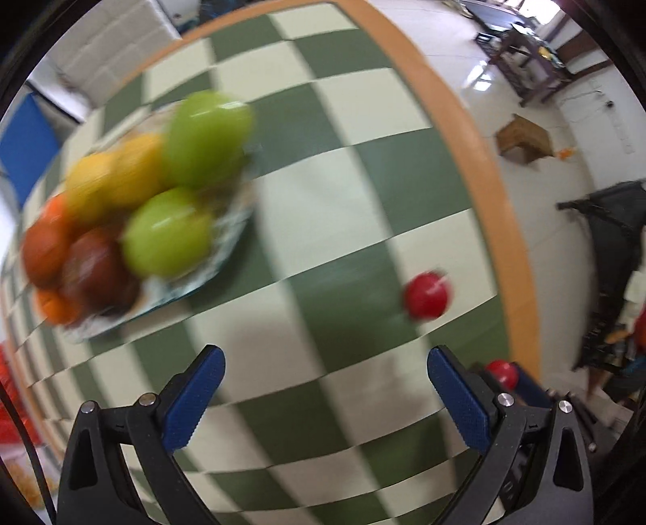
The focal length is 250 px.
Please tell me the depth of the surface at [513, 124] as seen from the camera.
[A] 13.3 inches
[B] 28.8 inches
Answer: [B] 28.8 inches
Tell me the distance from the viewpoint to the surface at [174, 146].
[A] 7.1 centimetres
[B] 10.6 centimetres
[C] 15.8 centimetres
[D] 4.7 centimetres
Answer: [B] 10.6 centimetres
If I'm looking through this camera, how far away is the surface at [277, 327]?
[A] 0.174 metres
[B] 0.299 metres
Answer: [A] 0.174 metres
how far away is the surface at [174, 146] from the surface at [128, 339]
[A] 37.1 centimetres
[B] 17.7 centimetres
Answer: [B] 17.7 centimetres
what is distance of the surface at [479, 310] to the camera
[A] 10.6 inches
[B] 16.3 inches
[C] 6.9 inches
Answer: [C] 6.9 inches
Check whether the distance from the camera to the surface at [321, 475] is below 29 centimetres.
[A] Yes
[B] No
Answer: [A] Yes
